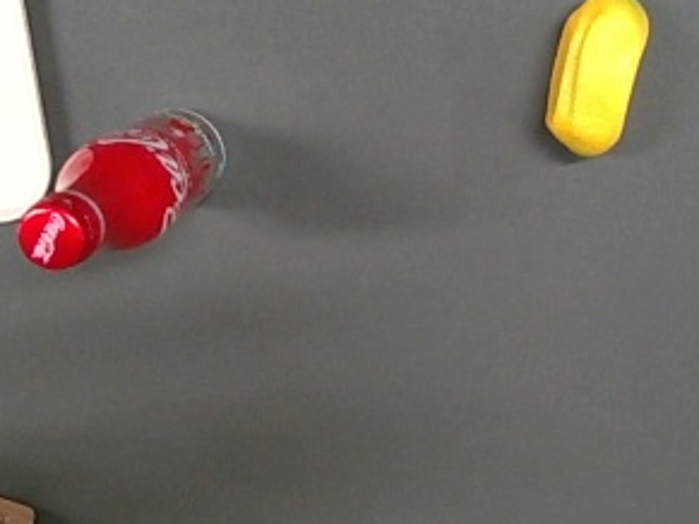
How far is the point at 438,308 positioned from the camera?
54.2 centimetres

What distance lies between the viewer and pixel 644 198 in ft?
1.69

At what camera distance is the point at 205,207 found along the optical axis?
1.761 ft

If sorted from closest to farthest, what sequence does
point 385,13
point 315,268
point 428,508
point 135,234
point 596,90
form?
1. point 135,234
2. point 596,90
3. point 385,13
4. point 315,268
5. point 428,508

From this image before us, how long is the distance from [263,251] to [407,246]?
83mm

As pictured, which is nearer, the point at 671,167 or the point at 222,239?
the point at 671,167

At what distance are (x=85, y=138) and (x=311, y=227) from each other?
13.5 cm

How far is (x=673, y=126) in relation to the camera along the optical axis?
50.2 centimetres

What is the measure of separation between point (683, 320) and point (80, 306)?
357 mm

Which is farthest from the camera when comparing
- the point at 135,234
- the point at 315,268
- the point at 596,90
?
the point at 315,268

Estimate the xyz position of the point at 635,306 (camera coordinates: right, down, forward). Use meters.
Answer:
(0.167, 0.026, 0.532)

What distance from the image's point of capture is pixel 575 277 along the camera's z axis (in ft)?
1.74

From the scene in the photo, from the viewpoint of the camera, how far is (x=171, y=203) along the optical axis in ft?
1.42

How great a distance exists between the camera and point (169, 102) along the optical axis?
0.52 metres

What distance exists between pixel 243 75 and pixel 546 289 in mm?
209

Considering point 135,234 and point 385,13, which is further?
point 385,13

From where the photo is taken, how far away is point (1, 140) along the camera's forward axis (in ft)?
1.75

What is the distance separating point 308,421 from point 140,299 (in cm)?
12.5

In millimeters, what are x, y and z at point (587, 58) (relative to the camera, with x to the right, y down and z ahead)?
(117, -99, 456)

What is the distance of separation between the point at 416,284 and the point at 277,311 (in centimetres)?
8.4

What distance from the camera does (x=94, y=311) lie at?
56.0cm

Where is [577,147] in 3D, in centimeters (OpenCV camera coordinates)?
(11.8, -5.9, 47.7)

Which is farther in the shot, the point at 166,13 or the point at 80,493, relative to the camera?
the point at 80,493
